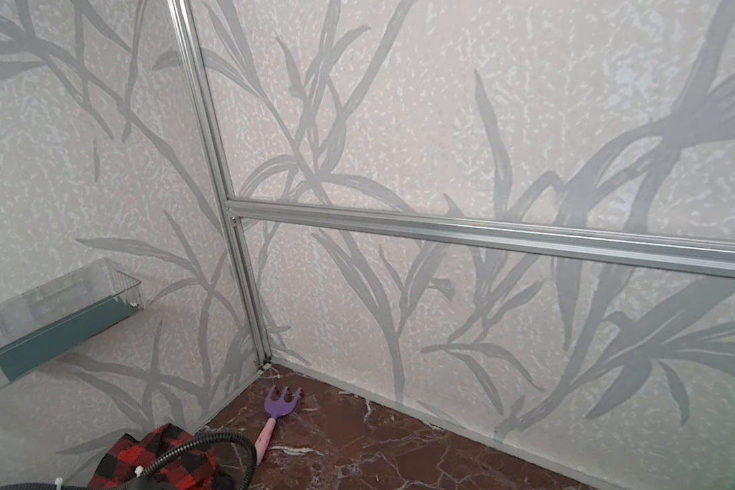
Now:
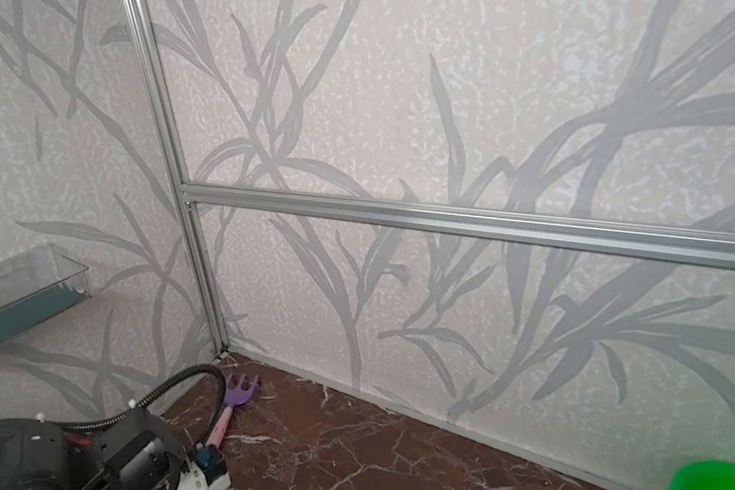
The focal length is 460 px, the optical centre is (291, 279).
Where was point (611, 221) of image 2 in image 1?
[670, 236]
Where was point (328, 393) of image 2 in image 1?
[370, 407]
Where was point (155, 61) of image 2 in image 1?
[203, 84]
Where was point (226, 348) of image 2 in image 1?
[268, 359]
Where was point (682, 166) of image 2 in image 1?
out of view
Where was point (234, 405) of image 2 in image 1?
[277, 417]
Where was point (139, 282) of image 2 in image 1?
[186, 294]
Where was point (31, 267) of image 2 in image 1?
[89, 281]
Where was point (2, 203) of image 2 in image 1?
[63, 221]
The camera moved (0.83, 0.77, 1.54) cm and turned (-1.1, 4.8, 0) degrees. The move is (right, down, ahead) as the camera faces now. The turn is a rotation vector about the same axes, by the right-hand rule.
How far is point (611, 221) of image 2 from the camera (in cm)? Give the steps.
Same point in image 1: (670, 236)
Lens distortion: small
With the camera's turn undone = (670, 236) rotated by (1.1, -4.8, 0) degrees = (610, 230)
Parallax in y = 230 - 221 = 9 px, too small to triangulate
Depth by eye ≈ 57.0 cm
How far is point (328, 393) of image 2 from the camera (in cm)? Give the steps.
Same point in image 1: (370, 407)
Lens distortion: small, but non-square pixels can throw off triangulation
Depth by eye ≈ 96.4 cm
